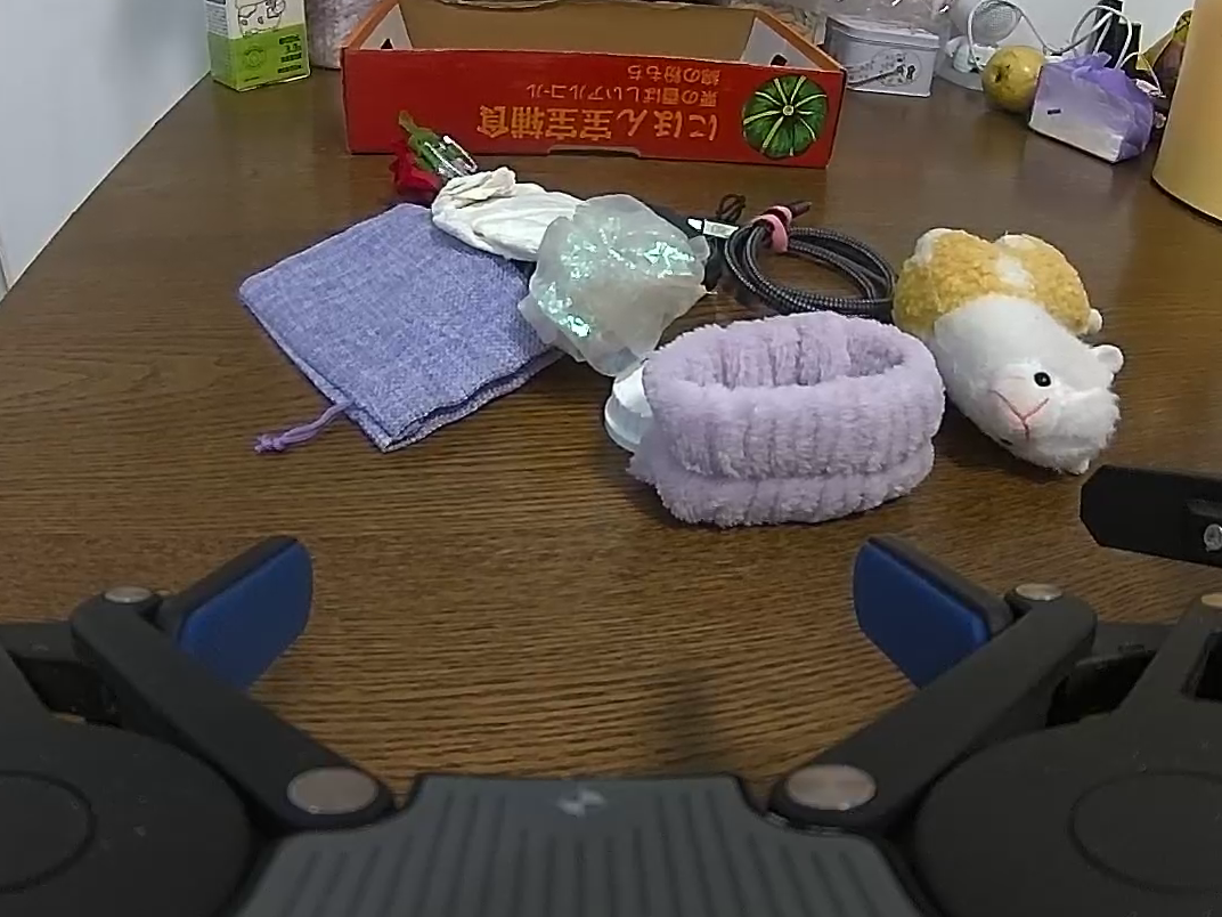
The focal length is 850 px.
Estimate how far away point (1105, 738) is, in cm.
5.9
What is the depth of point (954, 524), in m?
0.267
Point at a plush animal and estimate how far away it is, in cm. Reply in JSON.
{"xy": [1003, 317], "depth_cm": 29.4}
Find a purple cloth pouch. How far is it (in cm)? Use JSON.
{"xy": [402, 322], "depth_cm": 32.8}
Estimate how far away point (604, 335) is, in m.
0.285
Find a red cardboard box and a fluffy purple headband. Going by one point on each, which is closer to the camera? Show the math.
Red cardboard box: at (649, 80), depth ~ 51.5 cm
Fluffy purple headband: at (789, 415), depth ~ 23.7 cm
Compare the depths: 23.7 < 51.5
Closer to the camera: fluffy purple headband
